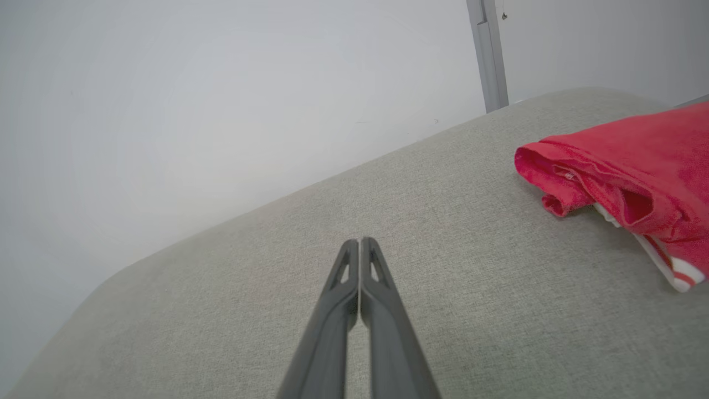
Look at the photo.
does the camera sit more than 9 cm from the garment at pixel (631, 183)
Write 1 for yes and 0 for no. 1
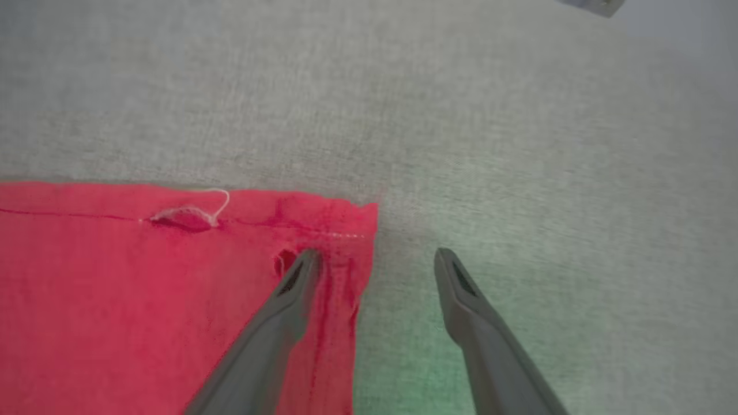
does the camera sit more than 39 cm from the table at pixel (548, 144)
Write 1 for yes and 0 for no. 0
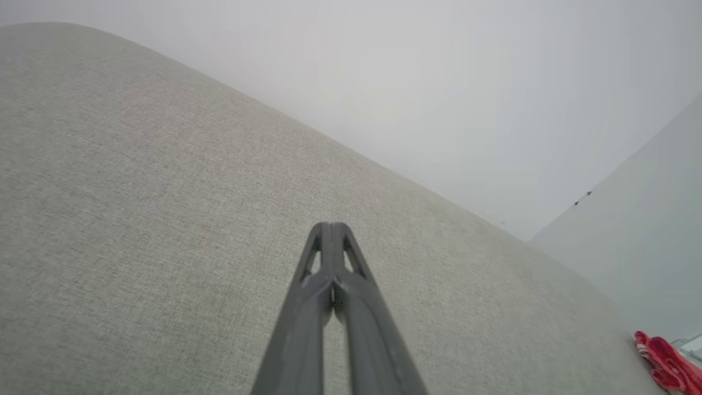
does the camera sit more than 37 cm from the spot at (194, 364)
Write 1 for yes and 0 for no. 0
